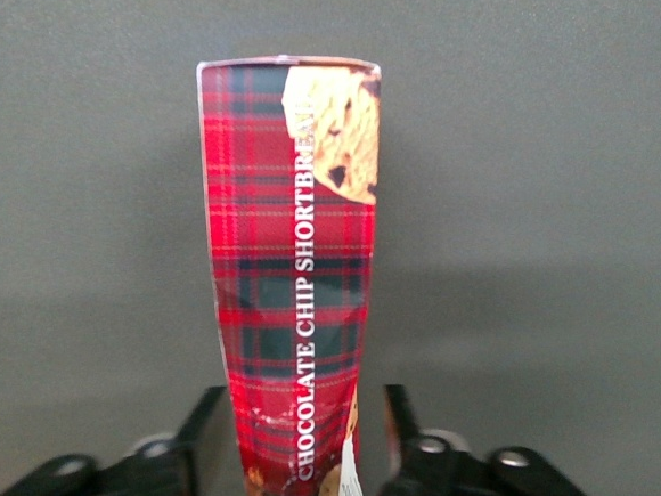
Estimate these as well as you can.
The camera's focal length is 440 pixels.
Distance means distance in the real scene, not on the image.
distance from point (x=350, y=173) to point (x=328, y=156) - 0.7 centimetres.
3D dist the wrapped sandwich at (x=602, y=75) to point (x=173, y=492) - Wrapped sandwich not visible.
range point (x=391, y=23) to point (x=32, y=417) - 21.9 centimetres.
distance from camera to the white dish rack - No white dish rack in view.
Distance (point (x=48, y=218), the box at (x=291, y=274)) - 11.8 centimetres.
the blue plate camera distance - Not in this picture.
